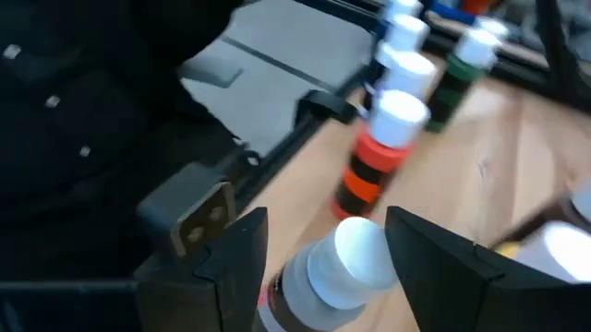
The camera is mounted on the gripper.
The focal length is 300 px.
wrist-cam gripper alignment to the white cap near x=401, y=114 (cm; use signs: + is right and down) ... (+4, -3)
fingertip-to-brown bottle lateral offset (cm; count right as positive) ... +14
the brown bottle depth along approach from the fingertips (cm) ... 5
the white cap near x=401, y=114 depth along approach from the fingertips (cm) ... 6
